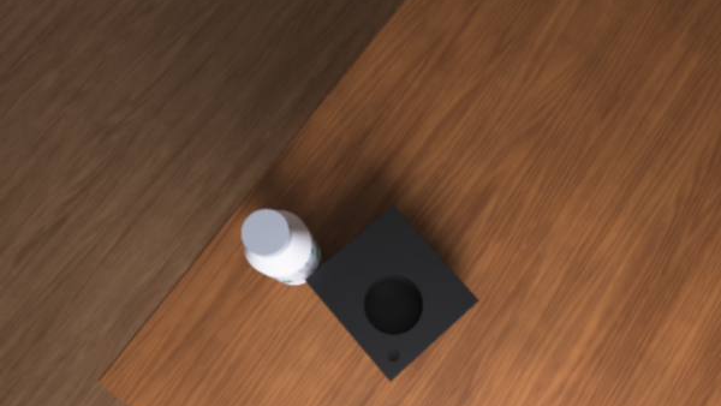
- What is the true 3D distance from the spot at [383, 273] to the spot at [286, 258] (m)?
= 0.087
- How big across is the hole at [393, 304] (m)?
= 0.046
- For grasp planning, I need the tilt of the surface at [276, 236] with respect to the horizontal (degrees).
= 0
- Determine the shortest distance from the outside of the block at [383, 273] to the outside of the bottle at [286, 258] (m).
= 0.004
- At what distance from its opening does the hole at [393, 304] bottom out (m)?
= 0.036
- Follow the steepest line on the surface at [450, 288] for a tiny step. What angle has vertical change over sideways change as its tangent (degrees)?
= 0
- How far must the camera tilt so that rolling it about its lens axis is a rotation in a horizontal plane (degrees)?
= 14
